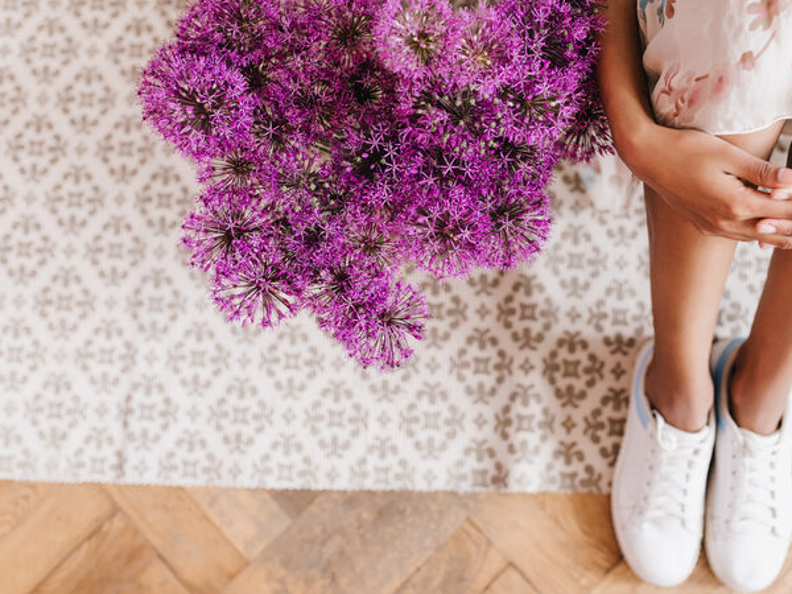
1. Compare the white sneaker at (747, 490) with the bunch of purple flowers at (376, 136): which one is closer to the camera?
The bunch of purple flowers.
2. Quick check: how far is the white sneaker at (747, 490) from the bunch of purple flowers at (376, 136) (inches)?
24.0 in.
